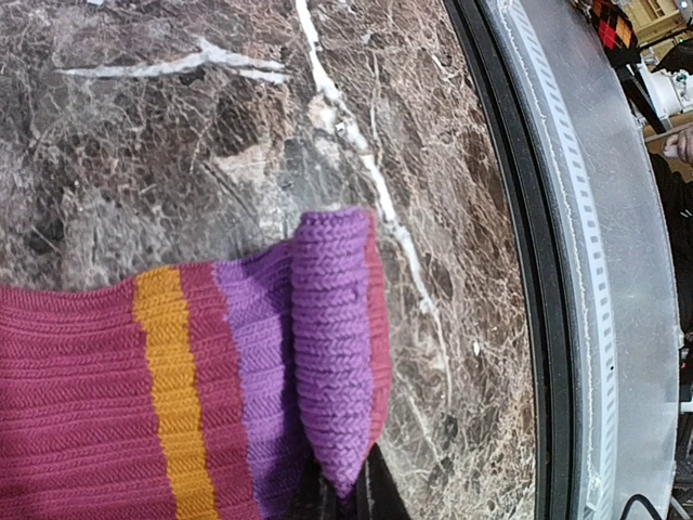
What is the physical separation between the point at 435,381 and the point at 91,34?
6.33 inches

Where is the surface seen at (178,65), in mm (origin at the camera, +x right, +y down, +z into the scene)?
(-48, -59, 94)

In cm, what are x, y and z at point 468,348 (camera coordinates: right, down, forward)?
(5.0, 3.3, 13.4)

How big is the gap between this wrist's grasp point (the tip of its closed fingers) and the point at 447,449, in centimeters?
5.1

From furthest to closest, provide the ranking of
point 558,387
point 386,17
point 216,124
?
point 558,387, point 386,17, point 216,124

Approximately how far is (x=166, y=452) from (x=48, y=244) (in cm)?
5.6

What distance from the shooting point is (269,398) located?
0.081 m

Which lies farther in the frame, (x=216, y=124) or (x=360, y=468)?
(x=216, y=124)

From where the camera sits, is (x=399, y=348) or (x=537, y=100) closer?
(x=399, y=348)

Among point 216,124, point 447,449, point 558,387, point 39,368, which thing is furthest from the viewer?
point 558,387

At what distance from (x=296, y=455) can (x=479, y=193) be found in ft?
0.421

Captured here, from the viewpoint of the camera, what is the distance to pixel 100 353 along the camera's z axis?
0.067m

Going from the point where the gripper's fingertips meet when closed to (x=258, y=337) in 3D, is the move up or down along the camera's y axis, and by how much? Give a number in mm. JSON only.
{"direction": "up", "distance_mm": 37}

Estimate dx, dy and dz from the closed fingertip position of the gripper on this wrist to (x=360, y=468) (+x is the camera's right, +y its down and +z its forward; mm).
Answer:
(2, -9, -19)

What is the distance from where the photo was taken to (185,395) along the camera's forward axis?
7.3 cm

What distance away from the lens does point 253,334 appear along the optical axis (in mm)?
82

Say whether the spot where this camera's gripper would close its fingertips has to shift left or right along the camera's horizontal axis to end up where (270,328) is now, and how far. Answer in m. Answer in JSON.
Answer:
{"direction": "left", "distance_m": 0.018}

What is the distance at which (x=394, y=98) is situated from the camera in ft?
0.450

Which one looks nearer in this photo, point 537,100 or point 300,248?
point 300,248

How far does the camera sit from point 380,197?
124mm

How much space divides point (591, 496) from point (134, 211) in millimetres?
301

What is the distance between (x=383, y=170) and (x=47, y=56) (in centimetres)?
11.7

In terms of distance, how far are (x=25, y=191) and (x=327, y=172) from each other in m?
0.088

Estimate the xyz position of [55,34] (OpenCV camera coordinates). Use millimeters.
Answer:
(-84, -68, 74)

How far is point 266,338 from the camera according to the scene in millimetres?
83

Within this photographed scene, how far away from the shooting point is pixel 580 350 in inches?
7.27

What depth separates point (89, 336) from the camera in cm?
6.7
